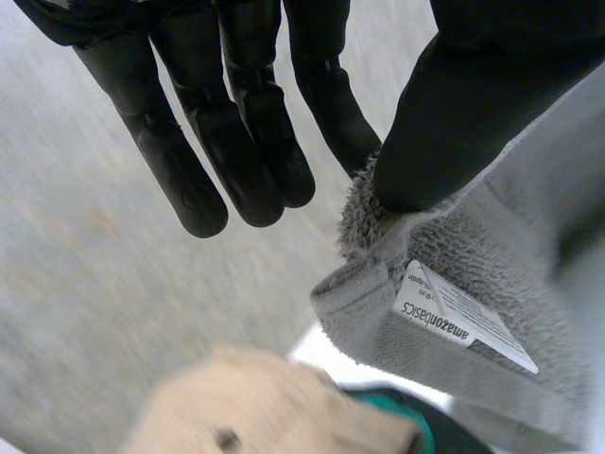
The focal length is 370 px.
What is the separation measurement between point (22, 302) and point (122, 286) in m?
0.140

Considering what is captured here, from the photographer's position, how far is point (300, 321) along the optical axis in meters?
0.710

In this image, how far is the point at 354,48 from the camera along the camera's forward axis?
763mm

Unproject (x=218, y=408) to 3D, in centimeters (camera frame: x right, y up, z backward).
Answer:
(-7.4, -15.5, -32.1)

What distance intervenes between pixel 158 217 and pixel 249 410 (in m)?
0.410

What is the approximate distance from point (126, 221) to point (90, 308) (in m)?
0.150

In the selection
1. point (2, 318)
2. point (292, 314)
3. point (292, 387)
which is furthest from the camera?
point (292, 314)

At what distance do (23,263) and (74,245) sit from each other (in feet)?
0.240

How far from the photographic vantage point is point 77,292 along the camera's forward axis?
585 millimetres

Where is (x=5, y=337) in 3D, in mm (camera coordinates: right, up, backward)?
(-448, -161, -552)

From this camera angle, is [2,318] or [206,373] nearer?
[206,373]

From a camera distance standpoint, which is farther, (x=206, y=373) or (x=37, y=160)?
(x=37, y=160)

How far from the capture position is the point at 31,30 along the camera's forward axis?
57.1cm

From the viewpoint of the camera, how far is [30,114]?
568mm

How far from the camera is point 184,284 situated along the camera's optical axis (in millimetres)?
641

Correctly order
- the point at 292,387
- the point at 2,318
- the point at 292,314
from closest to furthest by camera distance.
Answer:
the point at 292,387
the point at 2,318
the point at 292,314

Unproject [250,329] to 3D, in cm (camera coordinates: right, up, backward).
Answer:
(-9.6, -18.2, -67.8)

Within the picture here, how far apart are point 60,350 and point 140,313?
125 millimetres

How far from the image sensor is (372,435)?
27.5 centimetres

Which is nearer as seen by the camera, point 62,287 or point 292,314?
point 62,287

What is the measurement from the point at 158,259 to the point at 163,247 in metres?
0.022

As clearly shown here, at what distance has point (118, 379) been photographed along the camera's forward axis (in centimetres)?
60.3

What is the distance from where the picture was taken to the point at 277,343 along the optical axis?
695mm
